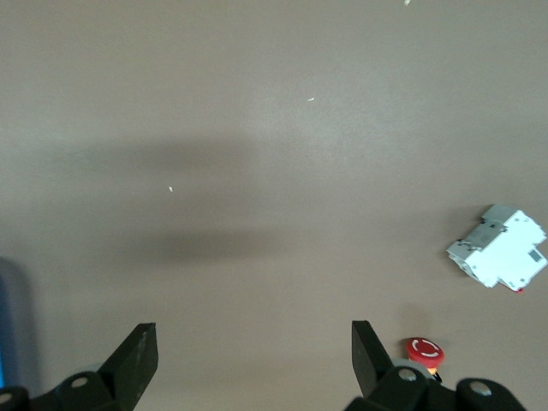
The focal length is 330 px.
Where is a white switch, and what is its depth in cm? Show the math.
Position in the image: (498, 259)
Edges: (474, 278), (533, 221)
Span in the image = √((533 − 474)² + (278 − 221)²) = 82 px
True span ≈ 7.9 cm
Depth = focal length × true span / span in the image = 330 × 7.9 / 82 = 31.8 cm
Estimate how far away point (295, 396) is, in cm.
39.2
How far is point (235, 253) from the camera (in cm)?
35.5
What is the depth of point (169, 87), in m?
0.319
